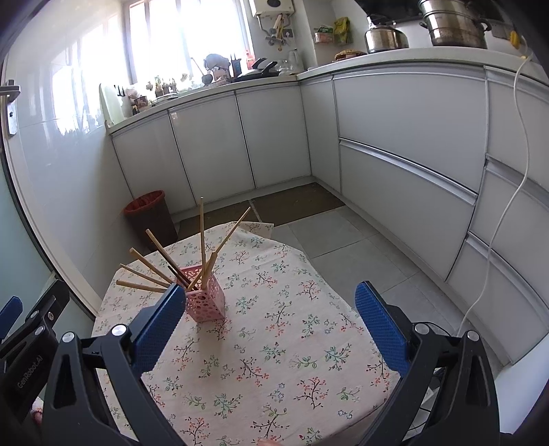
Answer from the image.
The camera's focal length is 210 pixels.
Estimate the camera's range to pixel (186, 347). Answer in centimetres. Digits only.
=> 34.4
How long would a straight line from pixel (340, 380) to pixel (293, 304) be? Answer in centimetres. Digits only.
=> 18.2
What distance is there between pixel (234, 257) and pixel (219, 128)? Answer in centimetres. Digits only.
=> 87.1
Does pixel (219, 128) lie beyond 300 centimeters of the camera?
=> no
i need the depth for pixel (103, 243)
Answer in centimetres. Digits only.
=> 73.7
What's the camera depth reading for pixel (234, 257)? Answer in centimetres. Digits only.
=> 55.7
